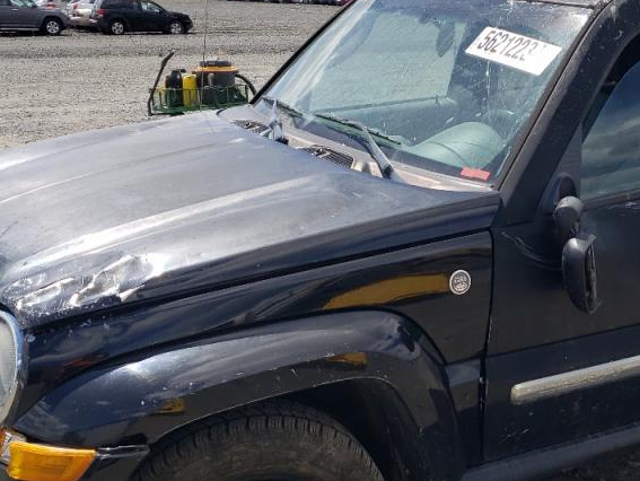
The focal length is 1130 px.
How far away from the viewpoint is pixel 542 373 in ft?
11.5

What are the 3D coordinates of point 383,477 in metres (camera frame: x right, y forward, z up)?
(0.19, 3.45, -0.72)

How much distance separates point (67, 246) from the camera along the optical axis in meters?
3.29

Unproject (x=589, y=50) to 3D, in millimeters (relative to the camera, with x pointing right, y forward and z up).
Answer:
(862, 3576, 610)

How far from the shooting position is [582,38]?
360 cm

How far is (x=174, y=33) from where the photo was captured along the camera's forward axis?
3916 centimetres

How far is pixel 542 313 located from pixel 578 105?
66 centimetres

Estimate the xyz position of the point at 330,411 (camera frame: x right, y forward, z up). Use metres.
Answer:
(0.03, 3.41, -0.51)

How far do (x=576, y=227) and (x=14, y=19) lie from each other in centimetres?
3608

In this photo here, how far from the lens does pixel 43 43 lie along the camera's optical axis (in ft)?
110

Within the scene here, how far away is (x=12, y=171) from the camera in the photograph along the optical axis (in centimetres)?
418

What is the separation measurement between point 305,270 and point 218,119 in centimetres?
163

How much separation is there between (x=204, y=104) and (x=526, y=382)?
31.2 ft

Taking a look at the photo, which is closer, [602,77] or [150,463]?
[150,463]

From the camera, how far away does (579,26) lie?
3635mm

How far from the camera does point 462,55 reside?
3.96m

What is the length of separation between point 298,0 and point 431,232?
6880 centimetres

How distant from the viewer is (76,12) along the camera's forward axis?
127 feet

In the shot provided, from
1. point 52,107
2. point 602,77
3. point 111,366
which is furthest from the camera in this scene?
point 52,107

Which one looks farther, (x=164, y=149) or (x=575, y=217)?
(x=164, y=149)

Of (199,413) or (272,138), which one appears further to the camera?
(272,138)

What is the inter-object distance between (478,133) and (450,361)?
761 mm

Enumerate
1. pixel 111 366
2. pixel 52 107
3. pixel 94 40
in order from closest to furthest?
pixel 111 366 < pixel 52 107 < pixel 94 40
